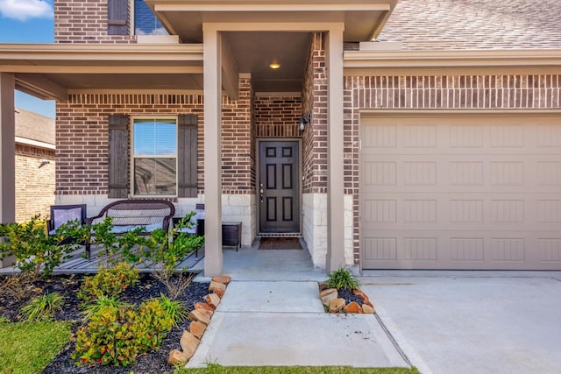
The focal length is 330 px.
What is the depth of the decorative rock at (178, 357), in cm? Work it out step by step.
Edges: (168, 358), (189, 358)
Actual span: about 13.9 cm
Span in the image = 189 - 168 = 21 px
Depth = focal length * actual span / span in the image = 330 * 13.9 / 21 = 218.4 cm
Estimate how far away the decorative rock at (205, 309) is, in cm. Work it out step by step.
Edges: (194, 305), (213, 313)
Actual span: about 18.9 cm
Span in the image = sqrt((213 - 194)^2 + (313 - 305)^2) = 21 px
Depth = focal length * actual span / span in the image = 330 * 18.9 / 21 = 297.0 cm
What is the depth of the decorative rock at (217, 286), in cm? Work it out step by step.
Edges: (209, 285), (225, 288)
Actual span: about 18.0 cm
Span in the image = sqrt((225 - 209)^2 + (288 - 285)^2) = 16 px
Depth = focal length * actual span / span in the image = 330 * 18.0 / 16 = 371.2 cm
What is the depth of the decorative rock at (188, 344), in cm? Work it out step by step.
Edges: (194, 336), (183, 353)
Actual span: about 14.5 cm
Span in the image = sqrt((194 - 183)^2 + (353 - 336)^2) = 20 px
Depth = focal length * actual span / span in the image = 330 * 14.5 / 20 = 239.2 cm
